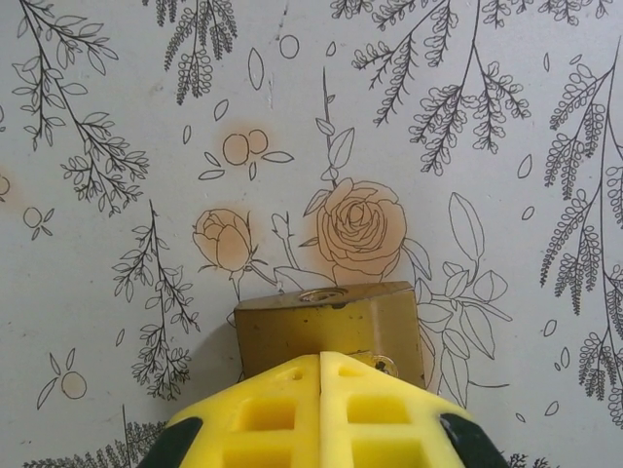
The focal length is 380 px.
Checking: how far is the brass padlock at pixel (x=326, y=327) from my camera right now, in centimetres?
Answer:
9.3 centimetres.
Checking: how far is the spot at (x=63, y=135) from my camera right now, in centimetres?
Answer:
10.9 centimetres.
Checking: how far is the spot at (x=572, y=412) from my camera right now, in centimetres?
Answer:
11.3 centimetres.
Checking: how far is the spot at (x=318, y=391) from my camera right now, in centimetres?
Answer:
7.2 centimetres.
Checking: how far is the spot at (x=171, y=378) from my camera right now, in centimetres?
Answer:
11.4 centimetres.
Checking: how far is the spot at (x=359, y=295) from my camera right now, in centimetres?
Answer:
9.7 centimetres.
